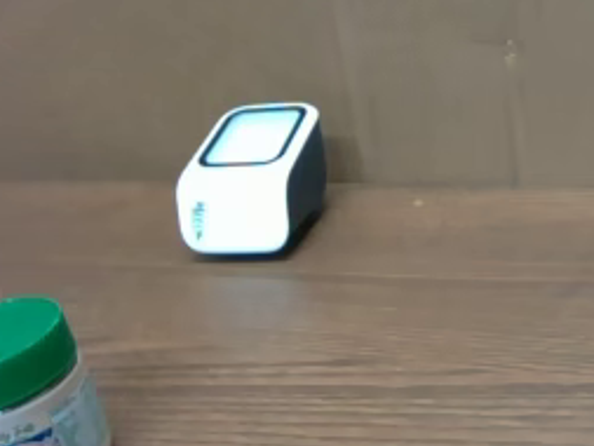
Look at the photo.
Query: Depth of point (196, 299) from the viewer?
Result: 56.7cm from the camera.
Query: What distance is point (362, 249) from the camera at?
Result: It's about 58.2cm away.
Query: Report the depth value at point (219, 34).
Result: Looks like 71.5cm.
